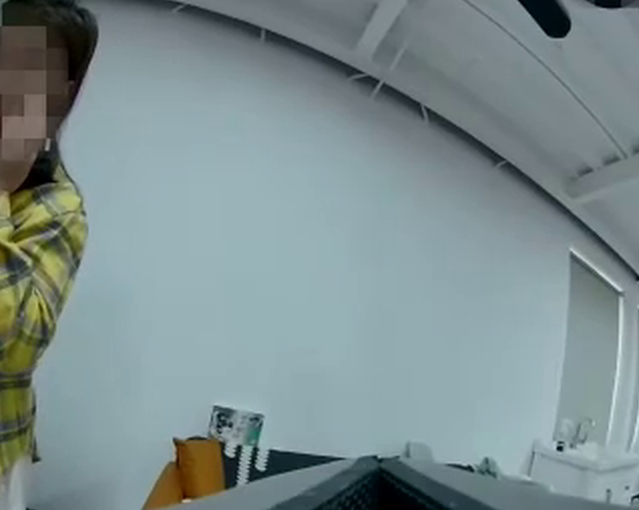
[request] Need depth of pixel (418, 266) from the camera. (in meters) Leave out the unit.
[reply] 1.59
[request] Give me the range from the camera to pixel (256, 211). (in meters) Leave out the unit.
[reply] 1.44
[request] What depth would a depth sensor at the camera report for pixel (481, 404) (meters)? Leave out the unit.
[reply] 1.46
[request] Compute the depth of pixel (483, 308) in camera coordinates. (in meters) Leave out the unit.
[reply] 1.64
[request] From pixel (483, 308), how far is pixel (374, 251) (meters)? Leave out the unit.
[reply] 0.79
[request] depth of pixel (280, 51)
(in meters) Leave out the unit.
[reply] 1.76
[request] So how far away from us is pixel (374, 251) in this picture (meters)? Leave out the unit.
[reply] 1.54
